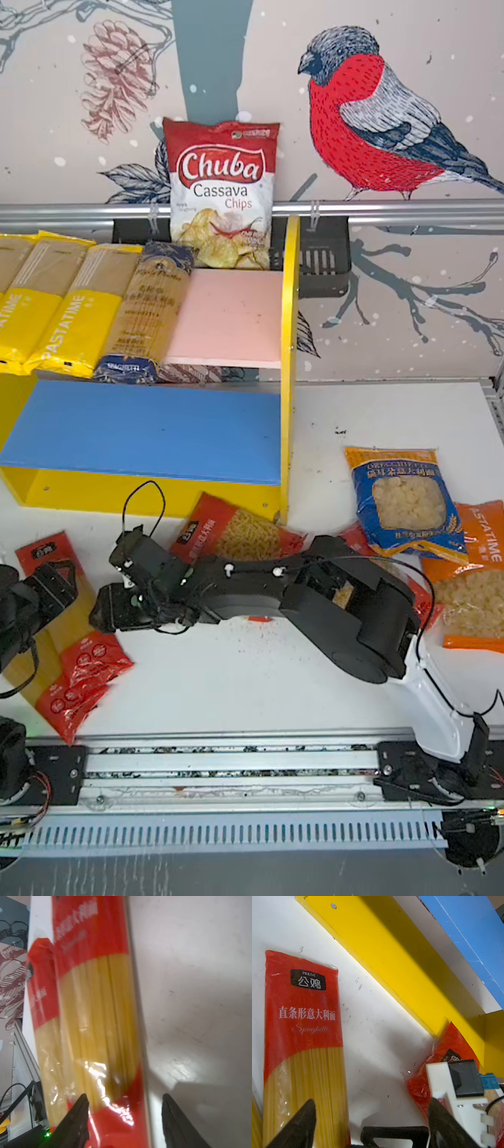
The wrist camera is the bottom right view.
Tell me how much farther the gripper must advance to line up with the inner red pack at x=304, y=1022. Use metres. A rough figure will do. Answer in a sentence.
The gripper's remaining advance to be level with the inner red pack at x=304, y=1022 is 0.09 metres.
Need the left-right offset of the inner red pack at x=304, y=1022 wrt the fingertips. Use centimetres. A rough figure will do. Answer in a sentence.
Taken left-right from the claw, the inner red pack at x=304, y=1022 is located 7 centimetres left.
